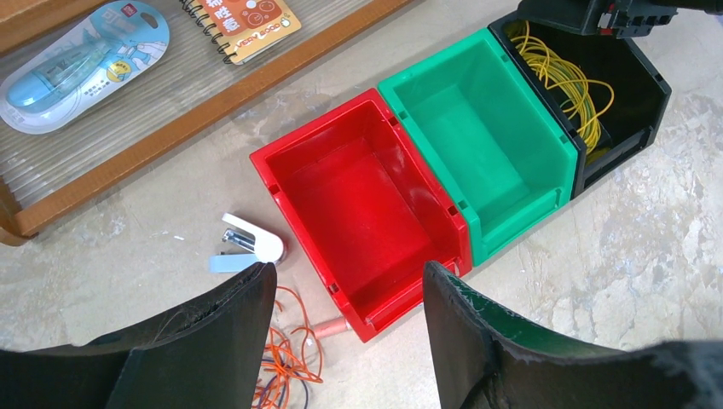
The z-distance from the camera to the spiral notebook located at <247, 21> is three hundred sixty-one millimetres.
The z-distance from the camera to the surface at <231, 299> is ninety-nine millimetres.
Along the camera's viewing axis, the surface at <466, 134> is three hundred ninety-one millimetres out.
